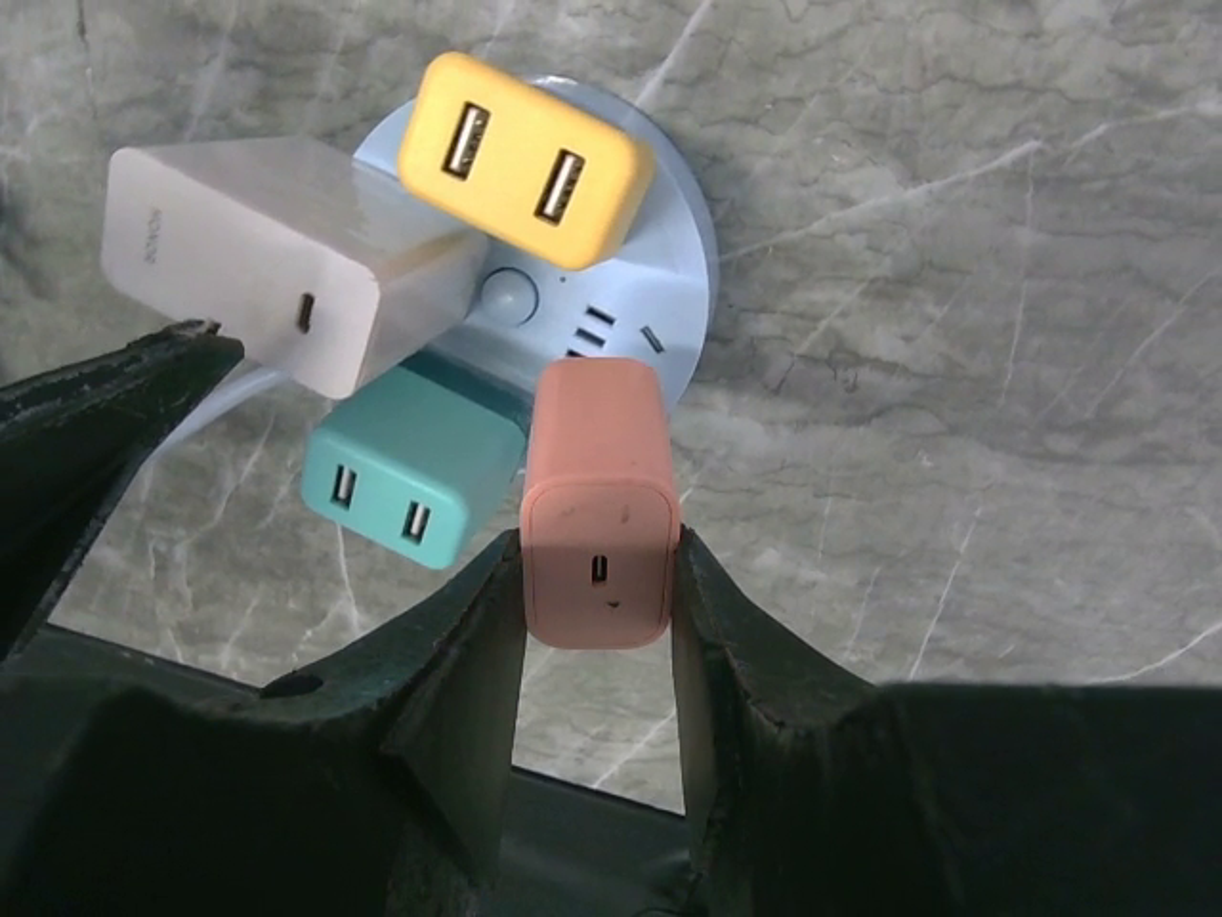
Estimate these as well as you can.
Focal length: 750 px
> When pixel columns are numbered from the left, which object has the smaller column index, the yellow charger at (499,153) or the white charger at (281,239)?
The white charger
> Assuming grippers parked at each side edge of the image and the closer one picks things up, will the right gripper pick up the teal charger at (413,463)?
No
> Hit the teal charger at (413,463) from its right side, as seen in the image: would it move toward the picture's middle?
No
